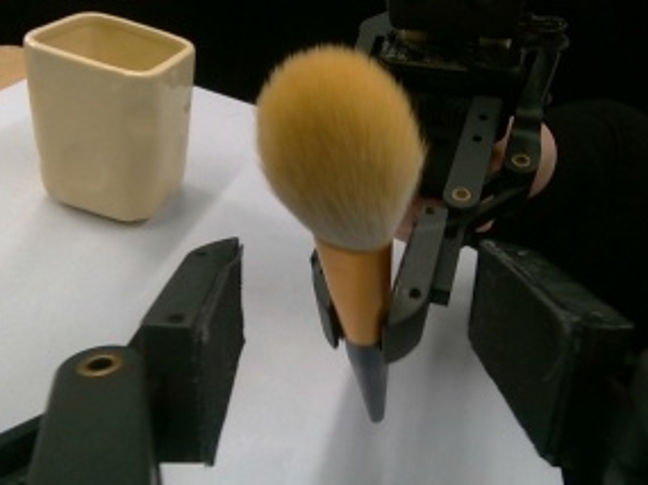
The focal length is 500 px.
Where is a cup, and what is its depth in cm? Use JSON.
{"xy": [110, 69], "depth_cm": 27.5}
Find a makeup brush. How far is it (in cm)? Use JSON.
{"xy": [339, 146], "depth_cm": 6.4}
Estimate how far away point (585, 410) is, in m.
0.073
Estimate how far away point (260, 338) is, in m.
0.300
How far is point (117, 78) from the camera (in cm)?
27.7
